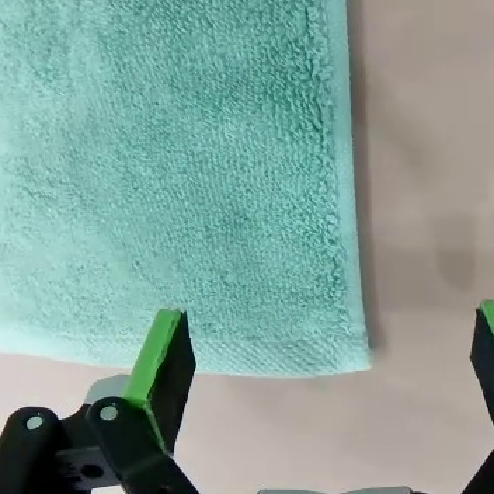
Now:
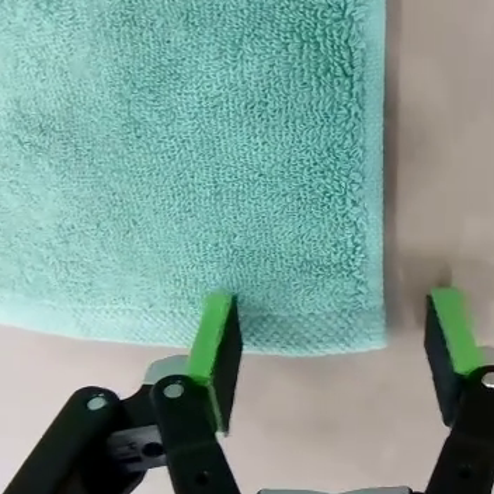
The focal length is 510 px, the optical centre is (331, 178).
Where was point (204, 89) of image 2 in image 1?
[190, 146]
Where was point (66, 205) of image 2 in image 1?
[75, 249]
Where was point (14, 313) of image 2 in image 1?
[33, 344]
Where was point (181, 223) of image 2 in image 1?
[179, 263]
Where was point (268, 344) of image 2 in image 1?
[263, 367]
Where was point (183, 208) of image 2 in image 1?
[179, 249]
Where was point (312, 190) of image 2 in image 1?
[293, 231]
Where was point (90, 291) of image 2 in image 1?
[101, 323]
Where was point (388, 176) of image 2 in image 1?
[359, 217]
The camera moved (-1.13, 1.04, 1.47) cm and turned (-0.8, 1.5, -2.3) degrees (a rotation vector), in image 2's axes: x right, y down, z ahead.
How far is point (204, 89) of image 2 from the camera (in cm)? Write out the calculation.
Same point in image 1: (190, 146)
Lens distortion: small
Without the rotation = (190, 146) rotated by (0.8, -1.5, 2.3) degrees = (177, 133)
Shift in y = 133 - 89 = 44 px
Pixels from centre = 133 - 178 = -45 px
Depth = (focal length * move down - pixels from centre * move ahead) / shift = (510 * 1.04 - (-45) * 1.47) / 44 = (530.4 - (-66.15)) / 44 = 596.55 / 44 = 13.6 cm
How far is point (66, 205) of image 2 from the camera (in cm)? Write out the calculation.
Same point in image 1: (75, 249)
Lens distortion: too large to triangulate
Depth: about 15.2 cm
